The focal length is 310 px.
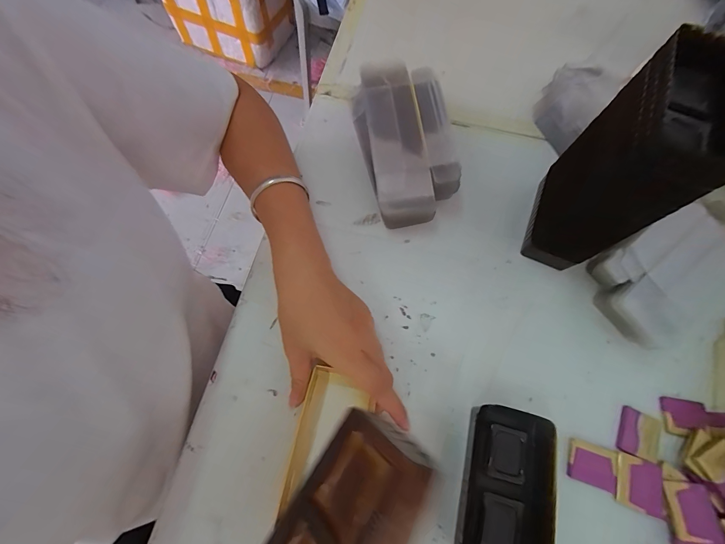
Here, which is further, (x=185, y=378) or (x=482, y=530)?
(x=185, y=378)

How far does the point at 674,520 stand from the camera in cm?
25.3

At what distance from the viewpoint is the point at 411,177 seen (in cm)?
32.7

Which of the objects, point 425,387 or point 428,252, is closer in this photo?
point 425,387

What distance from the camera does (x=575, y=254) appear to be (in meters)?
0.30

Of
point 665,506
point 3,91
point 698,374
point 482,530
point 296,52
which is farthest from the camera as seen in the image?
point 296,52

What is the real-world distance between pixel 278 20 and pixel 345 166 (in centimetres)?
157.3

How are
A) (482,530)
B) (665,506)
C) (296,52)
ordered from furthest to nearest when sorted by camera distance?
(296,52) > (665,506) > (482,530)

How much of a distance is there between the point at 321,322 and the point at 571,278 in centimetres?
28.0

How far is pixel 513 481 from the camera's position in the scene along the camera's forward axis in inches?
9.67

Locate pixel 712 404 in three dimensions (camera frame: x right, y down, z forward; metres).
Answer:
(0.335, 0.127, 0.301)

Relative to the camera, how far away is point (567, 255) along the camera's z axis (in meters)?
0.31

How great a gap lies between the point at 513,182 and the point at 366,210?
0.565ft

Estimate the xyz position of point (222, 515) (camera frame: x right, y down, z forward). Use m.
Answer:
(-0.111, 0.193, 0.249)

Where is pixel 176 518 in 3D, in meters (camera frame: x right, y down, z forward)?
(-0.147, 0.195, 0.249)

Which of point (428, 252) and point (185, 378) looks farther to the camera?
point (428, 252)

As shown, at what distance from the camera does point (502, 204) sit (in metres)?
0.36

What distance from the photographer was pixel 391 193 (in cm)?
32.3

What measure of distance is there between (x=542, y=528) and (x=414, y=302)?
0.643 ft

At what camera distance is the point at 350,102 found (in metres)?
0.42

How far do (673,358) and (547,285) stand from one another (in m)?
0.13

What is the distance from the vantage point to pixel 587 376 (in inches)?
11.91

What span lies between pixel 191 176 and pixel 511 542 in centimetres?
38.8
